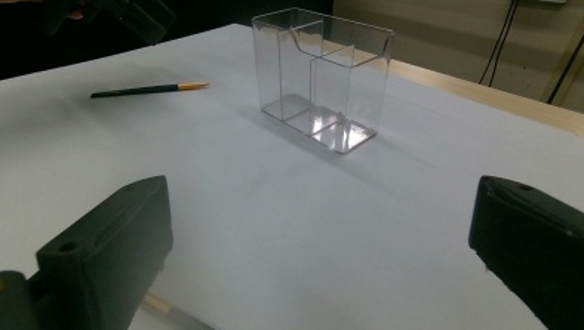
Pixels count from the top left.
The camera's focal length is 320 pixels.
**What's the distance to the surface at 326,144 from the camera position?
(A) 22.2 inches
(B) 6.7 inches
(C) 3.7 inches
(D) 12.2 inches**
(D)

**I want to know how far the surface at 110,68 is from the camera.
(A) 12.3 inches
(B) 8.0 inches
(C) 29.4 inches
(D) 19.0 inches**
(D)

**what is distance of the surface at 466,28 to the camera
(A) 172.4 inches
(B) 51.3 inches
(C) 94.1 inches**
(B)

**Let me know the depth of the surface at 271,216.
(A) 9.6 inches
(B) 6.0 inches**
(A)

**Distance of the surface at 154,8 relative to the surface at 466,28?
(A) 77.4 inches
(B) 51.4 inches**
(B)

